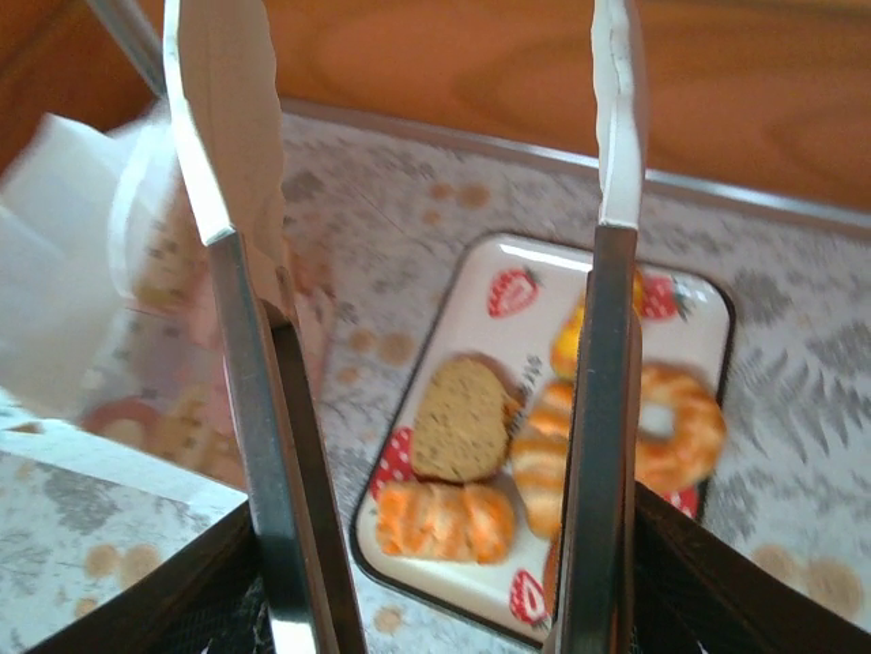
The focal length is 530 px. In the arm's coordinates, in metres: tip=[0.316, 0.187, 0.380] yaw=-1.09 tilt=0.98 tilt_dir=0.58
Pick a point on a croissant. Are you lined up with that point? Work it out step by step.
Croissant: at (428, 521)
Where the gripper would land if lowered vertically: (514, 594)
Error right in the picture ≈ -0.061 m
Error up in the picture ≈ 0.051 m
Picture right, in the arm's axes = (cos(yaw), sin(yaw)) = (cos(-1.09), sin(-1.09)) = (0.462, -0.887)
Picture up, in the arm's axes = (-sin(yaw), cos(yaw)) = (0.887, 0.462)
Move = error right × picture right + error up × picture up = -0.061 × (0.462, -0.887) + 0.051 × (0.887, 0.462) = (0.017, 0.078) m
Target = tip + move = (0.316, 0.187) + (0.017, 0.078) = (0.333, 0.265) m
Distance to move = √(0.017² + 0.078²) = 0.080 m
Lined up (within 0.02 m)? 0.080 ≥ 0.02, so no
